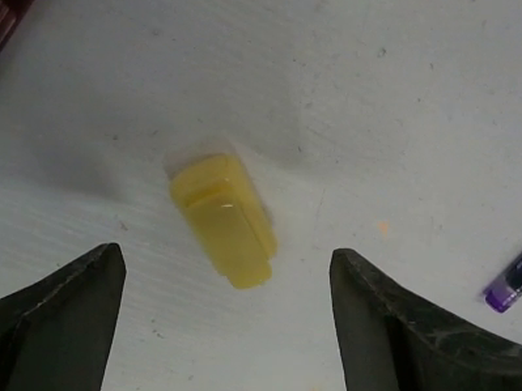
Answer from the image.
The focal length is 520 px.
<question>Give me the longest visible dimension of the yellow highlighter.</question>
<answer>4.7 cm</answer>
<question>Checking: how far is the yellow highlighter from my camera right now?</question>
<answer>15.4 cm</answer>
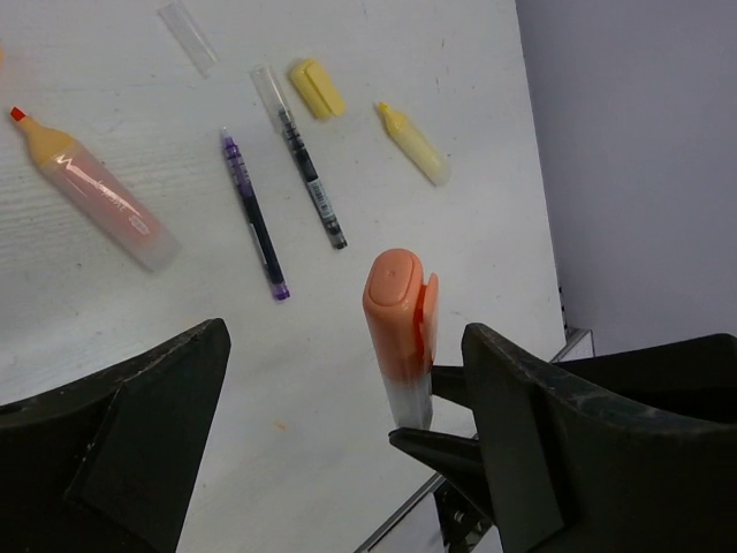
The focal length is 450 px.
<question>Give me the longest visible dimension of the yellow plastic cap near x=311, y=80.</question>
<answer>4.3 cm</answer>
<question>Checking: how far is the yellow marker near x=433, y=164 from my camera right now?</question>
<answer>42.2 cm</answer>
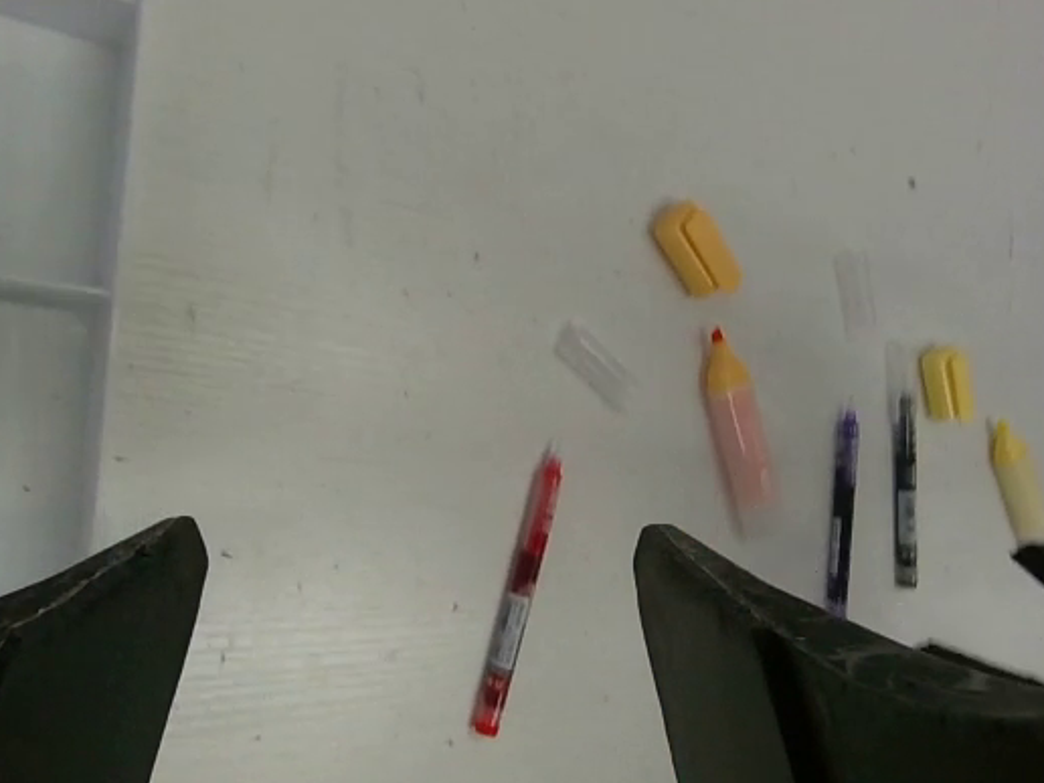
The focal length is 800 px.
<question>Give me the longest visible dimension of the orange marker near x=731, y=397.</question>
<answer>9.5 cm</answer>
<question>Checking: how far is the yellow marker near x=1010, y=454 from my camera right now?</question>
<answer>49.3 cm</answer>
